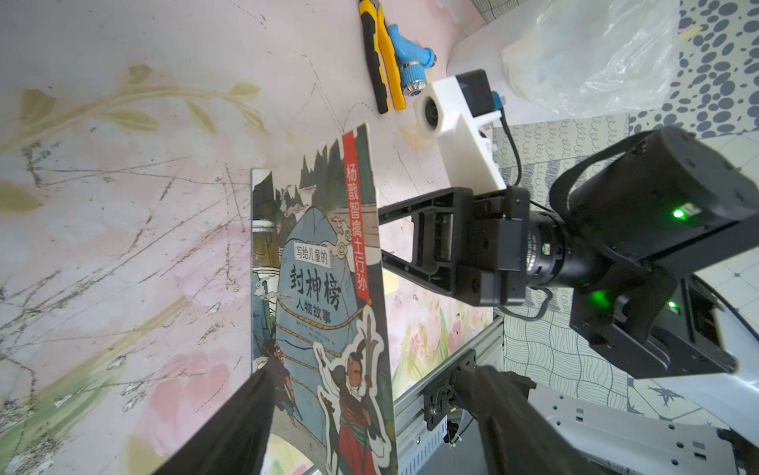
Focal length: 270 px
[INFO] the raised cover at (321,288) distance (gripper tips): 3.4 inches
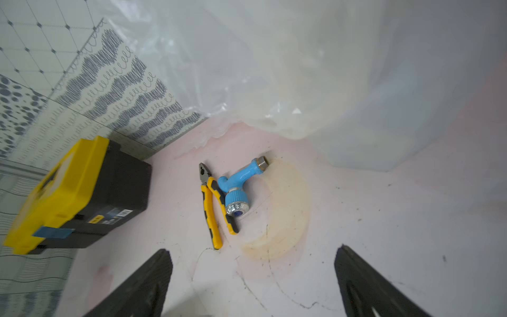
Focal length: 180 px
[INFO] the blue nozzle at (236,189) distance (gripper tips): 8.1 inches
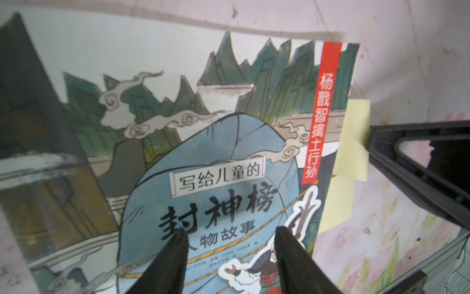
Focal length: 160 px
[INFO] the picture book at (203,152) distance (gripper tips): 2.0 inches
